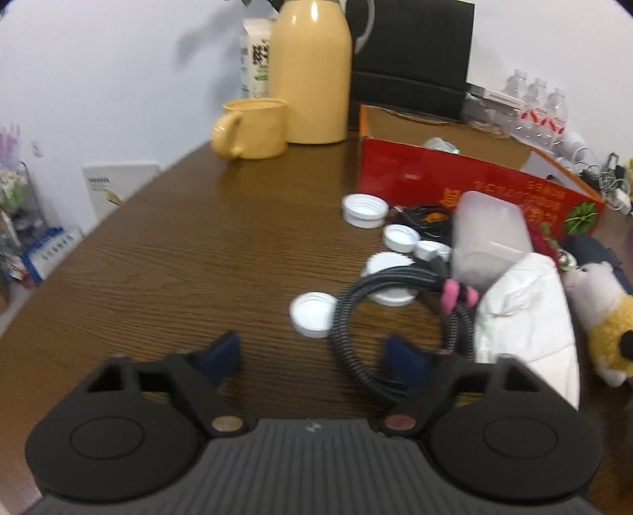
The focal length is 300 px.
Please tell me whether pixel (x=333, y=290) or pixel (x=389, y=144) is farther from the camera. pixel (x=389, y=144)
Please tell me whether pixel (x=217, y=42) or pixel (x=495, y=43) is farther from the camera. pixel (x=217, y=42)
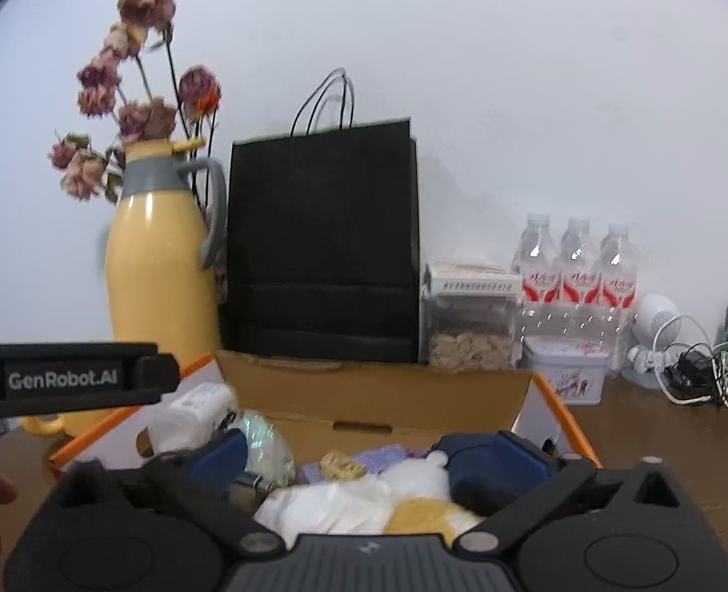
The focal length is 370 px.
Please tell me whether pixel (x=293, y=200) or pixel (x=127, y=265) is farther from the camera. pixel (x=293, y=200)
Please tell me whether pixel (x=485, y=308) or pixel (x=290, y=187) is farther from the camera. pixel (x=290, y=187)
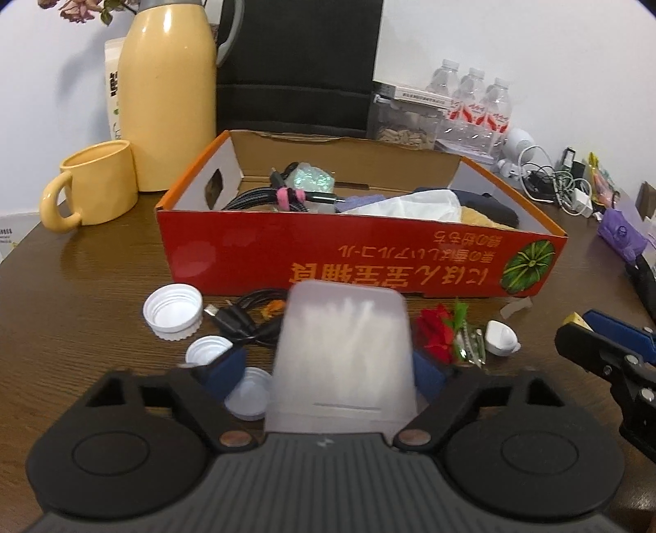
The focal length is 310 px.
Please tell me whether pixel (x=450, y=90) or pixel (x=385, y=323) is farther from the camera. pixel (x=450, y=90)
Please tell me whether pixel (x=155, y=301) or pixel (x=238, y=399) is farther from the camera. pixel (x=155, y=301)
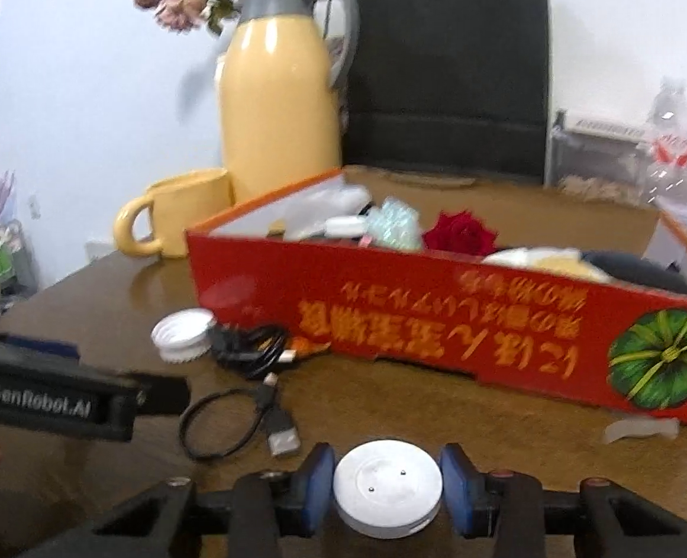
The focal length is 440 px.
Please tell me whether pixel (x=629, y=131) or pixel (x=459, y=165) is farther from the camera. pixel (x=459, y=165)
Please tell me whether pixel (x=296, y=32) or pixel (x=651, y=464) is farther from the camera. pixel (x=296, y=32)
